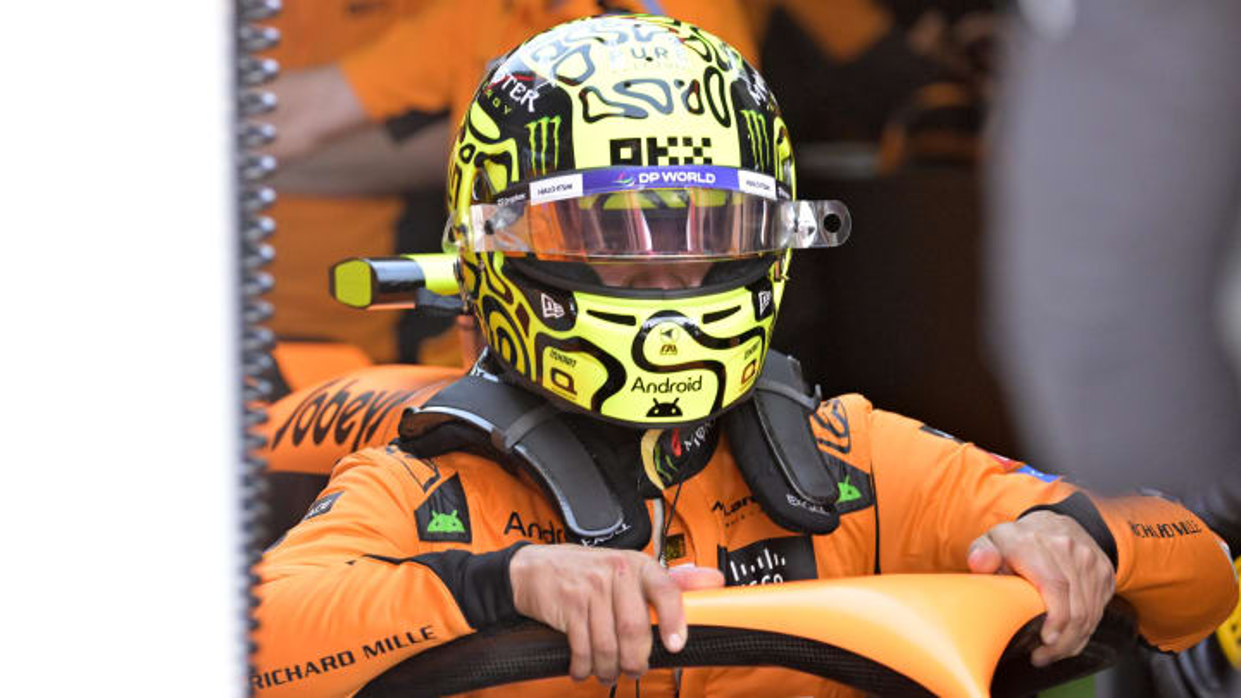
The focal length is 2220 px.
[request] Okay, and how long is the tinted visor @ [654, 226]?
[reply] Around 0.9 ft long.
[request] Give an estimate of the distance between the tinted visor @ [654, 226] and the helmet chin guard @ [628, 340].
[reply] About 0.3 ft, straight-line.
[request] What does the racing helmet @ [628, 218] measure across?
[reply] The racing helmet @ [628, 218]: about 0.9 ft.
